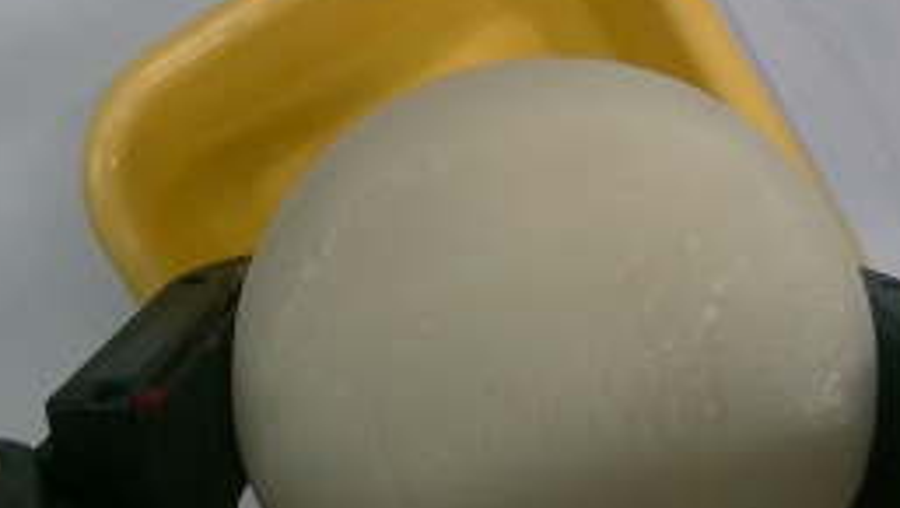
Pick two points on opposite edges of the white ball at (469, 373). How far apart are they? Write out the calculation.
True size ≈ 6.3 cm
Opposite edges: (236, 373), (873, 373)
Apparent size = 873 − 236 = 637 px
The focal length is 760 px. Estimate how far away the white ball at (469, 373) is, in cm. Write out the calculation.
Distance = focal length × true size / apparent size = 760 × 6.3 / 637 = 7.5 cm
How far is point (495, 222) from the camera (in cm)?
7.0
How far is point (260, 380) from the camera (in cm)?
7.4
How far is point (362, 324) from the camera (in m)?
0.071
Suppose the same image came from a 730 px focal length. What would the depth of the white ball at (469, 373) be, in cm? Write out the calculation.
Distance = focal length × true size / apparent size = 730 × 6.3 / 637 = 7.2 cm
